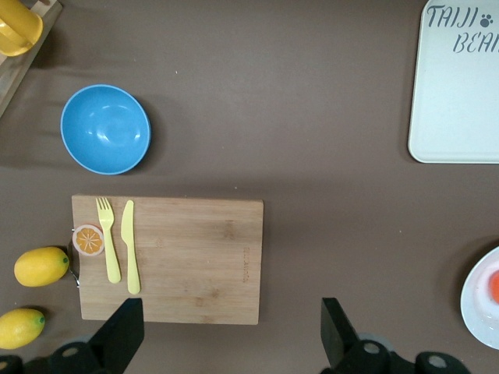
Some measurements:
Q: how far ahead of the gripper tips is the wooden cutting board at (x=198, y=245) along its axis
Report lengths in centimeters. Answer in JSON.
A: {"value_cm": 36.5}
Q: The wooden cutting board — left of the gripper or not? Answer in JSON.
A: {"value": true}
